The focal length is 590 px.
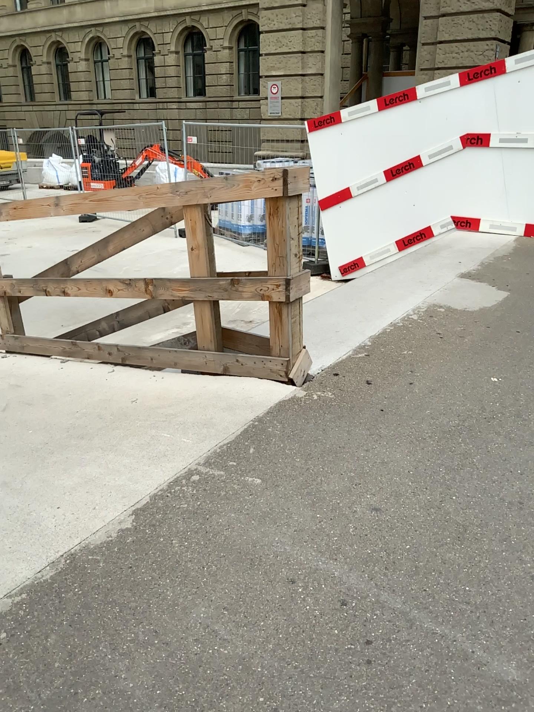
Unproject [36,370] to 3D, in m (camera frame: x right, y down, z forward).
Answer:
(-1.56, 0.11, 3.97)

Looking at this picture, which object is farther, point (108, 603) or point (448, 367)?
point (448, 367)

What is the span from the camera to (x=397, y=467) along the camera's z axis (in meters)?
2.46

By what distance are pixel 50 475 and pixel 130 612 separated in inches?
34.9

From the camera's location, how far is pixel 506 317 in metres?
4.16

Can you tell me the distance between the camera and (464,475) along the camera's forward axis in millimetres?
2414

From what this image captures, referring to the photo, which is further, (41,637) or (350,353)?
(350,353)

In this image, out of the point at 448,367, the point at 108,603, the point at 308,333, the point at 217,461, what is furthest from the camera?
the point at 308,333

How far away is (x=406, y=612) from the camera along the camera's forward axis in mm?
1760

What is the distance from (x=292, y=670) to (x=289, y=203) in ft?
6.72

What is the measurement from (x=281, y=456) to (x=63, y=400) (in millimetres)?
1443

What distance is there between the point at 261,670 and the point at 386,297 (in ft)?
11.1

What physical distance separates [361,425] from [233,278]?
3.40ft

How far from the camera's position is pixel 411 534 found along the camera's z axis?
2.08 meters

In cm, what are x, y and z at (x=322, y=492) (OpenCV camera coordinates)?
(21, 54, 230)

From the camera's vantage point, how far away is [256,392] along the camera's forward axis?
3.10 meters

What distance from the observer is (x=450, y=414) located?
288 cm

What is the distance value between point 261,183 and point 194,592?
1.90m

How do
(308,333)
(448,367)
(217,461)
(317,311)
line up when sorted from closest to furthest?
(217,461)
(448,367)
(308,333)
(317,311)

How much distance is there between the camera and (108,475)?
2.41 meters

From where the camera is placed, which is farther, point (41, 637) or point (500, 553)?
point (500, 553)

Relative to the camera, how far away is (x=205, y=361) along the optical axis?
341cm

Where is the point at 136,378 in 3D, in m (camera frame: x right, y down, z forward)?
(-0.79, 0.15, 3.54)
